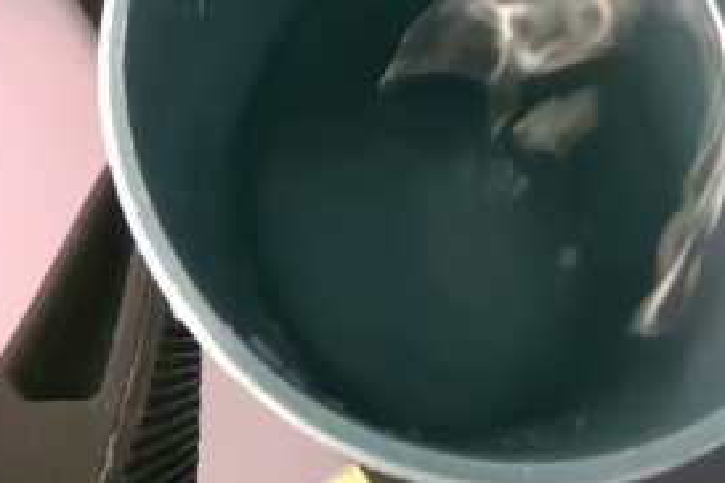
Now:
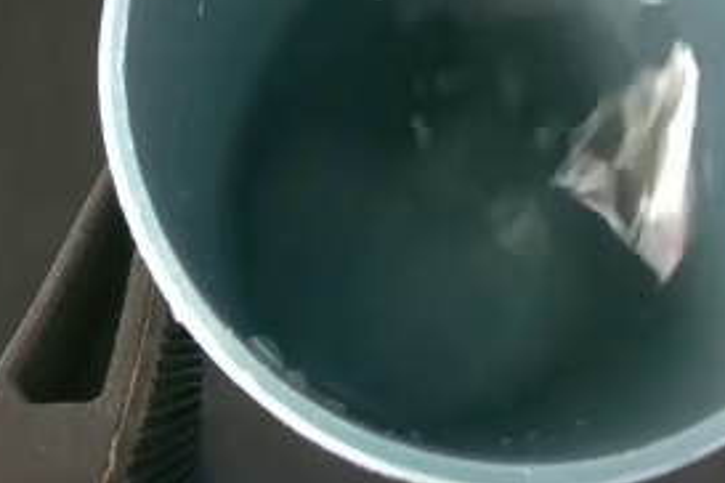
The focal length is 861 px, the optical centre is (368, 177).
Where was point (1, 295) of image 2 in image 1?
out of view
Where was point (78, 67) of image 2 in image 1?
out of view
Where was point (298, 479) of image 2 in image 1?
out of view
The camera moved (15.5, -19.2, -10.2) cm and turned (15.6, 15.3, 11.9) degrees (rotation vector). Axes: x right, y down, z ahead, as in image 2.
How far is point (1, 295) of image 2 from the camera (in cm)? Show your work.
Match in image 1: out of view, so can't triangulate
Depth ≈ 39.4 cm
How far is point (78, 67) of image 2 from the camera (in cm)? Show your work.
Match in image 1: out of view, so can't triangulate
Depth ≈ 37.1 cm
